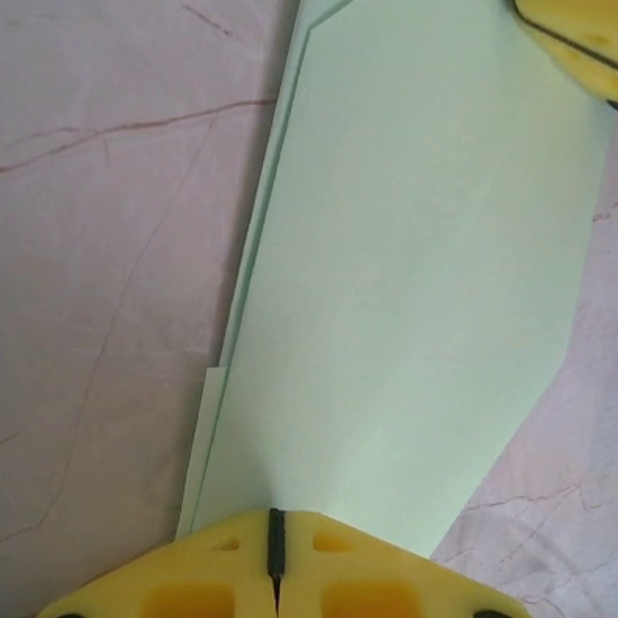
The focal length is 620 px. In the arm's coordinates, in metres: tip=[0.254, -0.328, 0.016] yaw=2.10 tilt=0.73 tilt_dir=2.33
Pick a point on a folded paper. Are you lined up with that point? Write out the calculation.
Folded paper: at (406, 294)
Spot straight below the gripper: (264, 537)
Gap right in the picture ≈ 0.030 m
Gap up in the picture ≈ 0.034 m
Picture right, in the arm's axes = (cos(yaw), sin(yaw)) = (cos(2.10), sin(2.10)) = (-0.505, 0.863)
Picture up, in the arm's axes = (-sin(yaw), cos(yaw)) = (-0.863, -0.505)
Move = gap right × picture right + gap up × picture up = 0.030 × (-0.505, 0.863) + 0.034 × (-0.863, -0.505) = (-0.044, 0.009) m
Goal = tip + move = (0.254, -0.328) + (-0.044, 0.009) = (0.210, -0.319) m
Length of the move = √((-0.044)² + 0.009²) = 0.045 m
Lined up (within 0.02 m)? 0.045 ≥ 0.02, so no
